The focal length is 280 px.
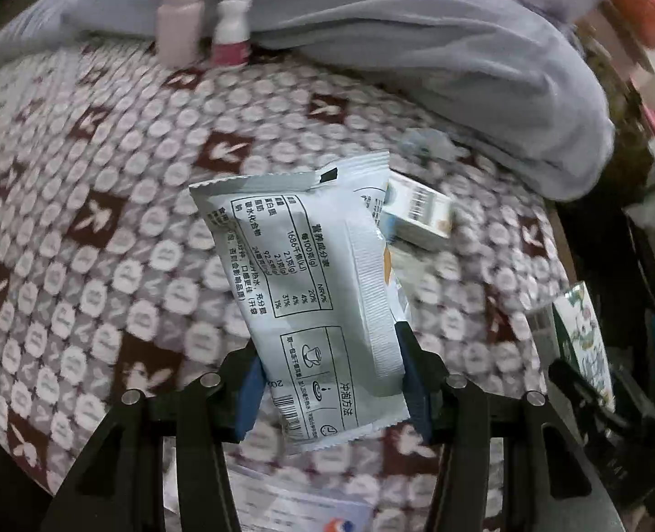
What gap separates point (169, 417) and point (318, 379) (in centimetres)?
5.2

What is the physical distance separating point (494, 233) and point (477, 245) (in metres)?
0.054

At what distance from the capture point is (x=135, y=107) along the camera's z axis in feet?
0.785

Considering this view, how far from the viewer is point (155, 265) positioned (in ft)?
0.617

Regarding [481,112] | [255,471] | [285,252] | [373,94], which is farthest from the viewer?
[373,94]

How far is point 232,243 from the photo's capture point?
0.291 feet

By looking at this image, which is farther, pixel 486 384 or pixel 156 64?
pixel 156 64

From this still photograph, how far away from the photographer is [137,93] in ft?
0.812

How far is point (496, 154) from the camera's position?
1.007 ft

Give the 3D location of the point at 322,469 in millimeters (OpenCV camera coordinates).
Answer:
(-4, 133, 149)

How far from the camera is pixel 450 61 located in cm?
22.6

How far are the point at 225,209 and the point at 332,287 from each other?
43 millimetres

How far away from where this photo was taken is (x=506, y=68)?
0.202 metres

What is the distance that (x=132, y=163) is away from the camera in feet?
0.709

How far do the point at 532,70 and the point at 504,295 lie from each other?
0.844 feet

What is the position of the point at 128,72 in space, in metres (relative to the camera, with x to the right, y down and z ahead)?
(-0.299, -0.284, 0.260)

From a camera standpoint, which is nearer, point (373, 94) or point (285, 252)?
point (285, 252)
